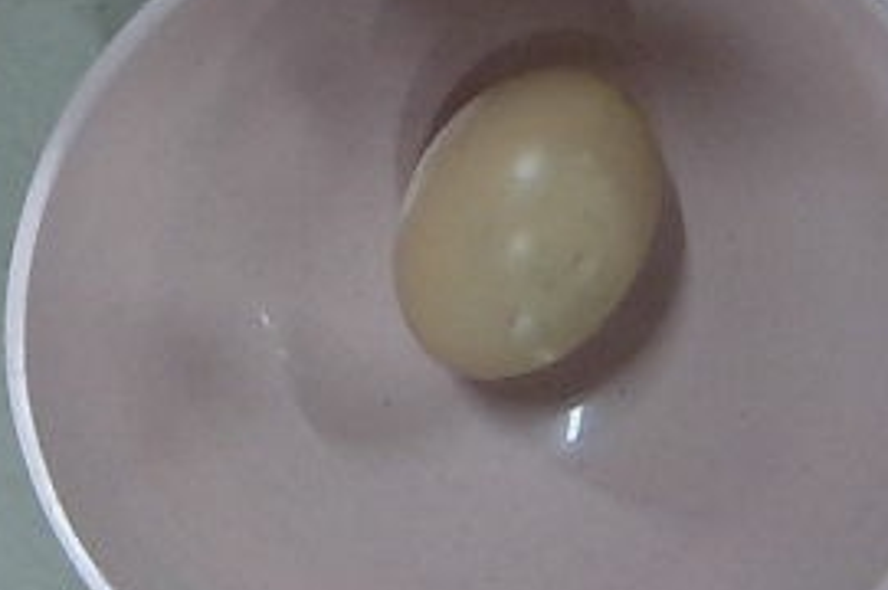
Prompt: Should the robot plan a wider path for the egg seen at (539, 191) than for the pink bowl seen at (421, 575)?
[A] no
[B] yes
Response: A

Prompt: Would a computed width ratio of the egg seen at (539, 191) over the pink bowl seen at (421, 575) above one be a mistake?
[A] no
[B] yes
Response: B

